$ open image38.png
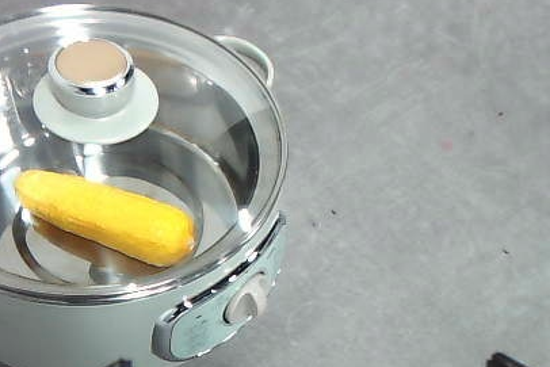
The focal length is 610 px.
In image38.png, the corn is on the left.
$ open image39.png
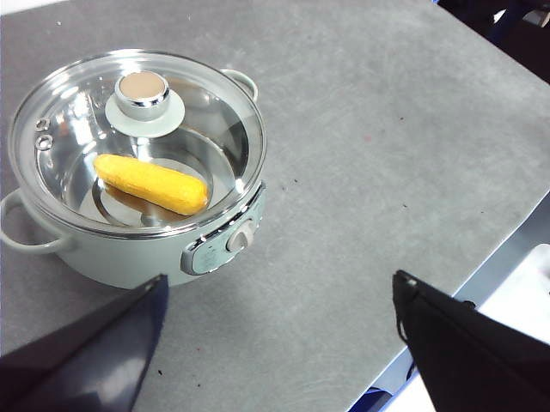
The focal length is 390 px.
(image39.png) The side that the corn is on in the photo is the left.
